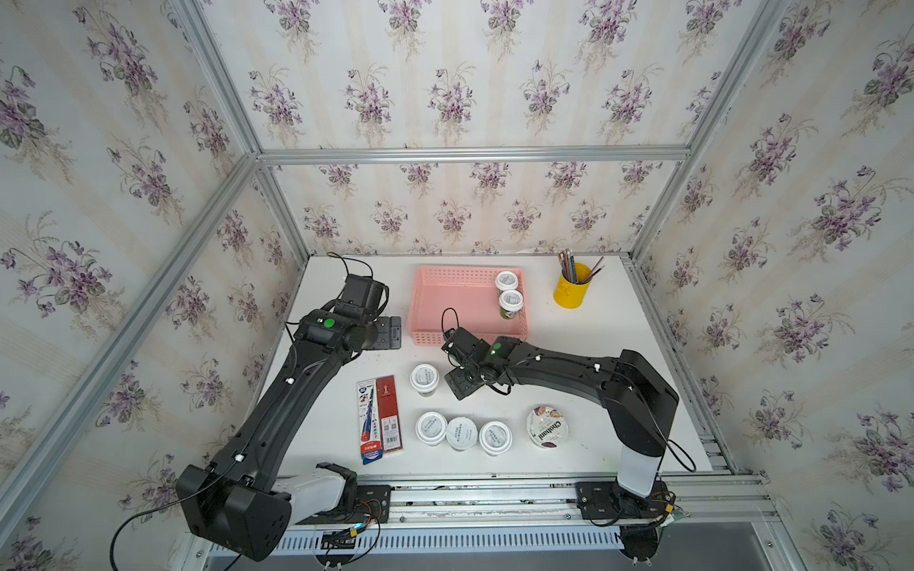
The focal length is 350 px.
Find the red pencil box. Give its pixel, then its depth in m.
(390, 425), 0.843 m
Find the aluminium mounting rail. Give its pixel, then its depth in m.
(490, 505), 0.760 m
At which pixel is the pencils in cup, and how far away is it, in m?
(568, 263), 1.010 m
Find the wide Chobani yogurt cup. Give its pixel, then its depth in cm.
(547, 427), 80.8 cm
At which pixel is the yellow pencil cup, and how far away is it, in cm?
(566, 294), 103.2 cm
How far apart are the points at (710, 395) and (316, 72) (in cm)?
130.1
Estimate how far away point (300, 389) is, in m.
0.450
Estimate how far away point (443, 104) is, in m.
0.898
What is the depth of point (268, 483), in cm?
40.6
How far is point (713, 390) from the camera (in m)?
0.926
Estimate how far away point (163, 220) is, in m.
0.684
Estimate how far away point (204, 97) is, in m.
0.779
